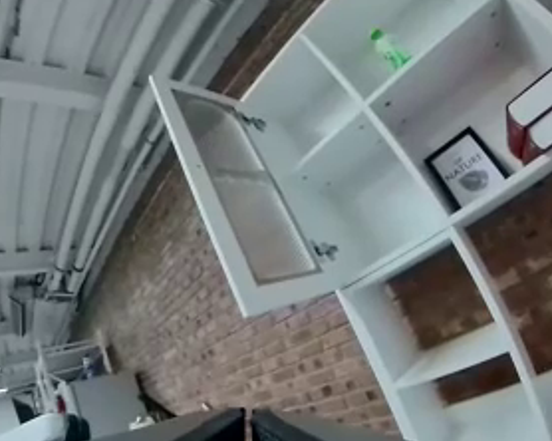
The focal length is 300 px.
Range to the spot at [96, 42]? I'd say 137.0 cm.
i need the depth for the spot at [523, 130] The camera is 44.6 cm from the spot at [523, 130].
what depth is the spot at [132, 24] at Its depth is about 139.8 cm.
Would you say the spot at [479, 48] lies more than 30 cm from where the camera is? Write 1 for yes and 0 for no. 1
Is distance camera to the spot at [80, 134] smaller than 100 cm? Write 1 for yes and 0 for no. 0
